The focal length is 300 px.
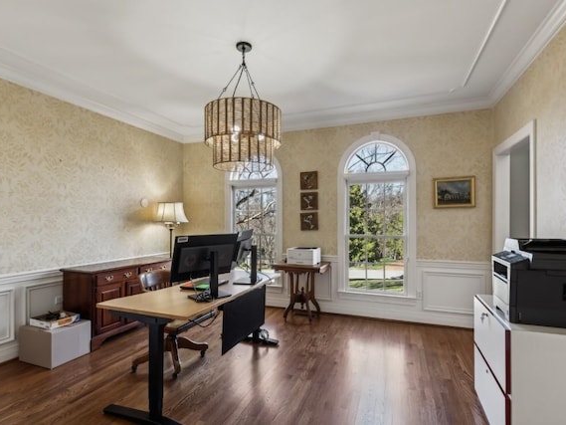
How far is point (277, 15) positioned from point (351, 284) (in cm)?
340

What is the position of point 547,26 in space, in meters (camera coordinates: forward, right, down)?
(2.19, 1.96, -1.38)

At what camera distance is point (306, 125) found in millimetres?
4447

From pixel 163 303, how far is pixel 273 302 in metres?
2.62

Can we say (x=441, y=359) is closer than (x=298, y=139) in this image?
Yes

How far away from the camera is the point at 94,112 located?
12.3 ft

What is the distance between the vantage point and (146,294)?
2.44 meters

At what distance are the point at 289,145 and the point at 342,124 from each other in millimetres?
834

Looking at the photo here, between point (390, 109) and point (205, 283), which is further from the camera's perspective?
point (390, 109)

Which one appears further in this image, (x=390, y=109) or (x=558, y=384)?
(x=390, y=109)

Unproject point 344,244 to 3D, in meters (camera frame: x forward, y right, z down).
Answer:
(4.27, 0.88, 0.45)

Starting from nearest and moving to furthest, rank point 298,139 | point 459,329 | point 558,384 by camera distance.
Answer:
point 558,384, point 459,329, point 298,139

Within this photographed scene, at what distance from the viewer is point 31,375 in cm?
268

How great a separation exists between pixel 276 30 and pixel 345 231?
274cm

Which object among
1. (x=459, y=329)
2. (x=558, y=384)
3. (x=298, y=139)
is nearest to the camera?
(x=558, y=384)

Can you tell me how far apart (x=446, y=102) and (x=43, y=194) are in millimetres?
4722

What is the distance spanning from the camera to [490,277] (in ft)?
11.7

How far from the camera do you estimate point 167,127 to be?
477cm

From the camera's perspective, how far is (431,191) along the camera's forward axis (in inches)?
152

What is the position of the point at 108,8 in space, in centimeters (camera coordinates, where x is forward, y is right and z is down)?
(215, -123, -144)

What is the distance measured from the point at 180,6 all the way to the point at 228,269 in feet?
6.67

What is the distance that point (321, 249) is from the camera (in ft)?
14.3

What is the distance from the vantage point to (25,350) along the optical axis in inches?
115
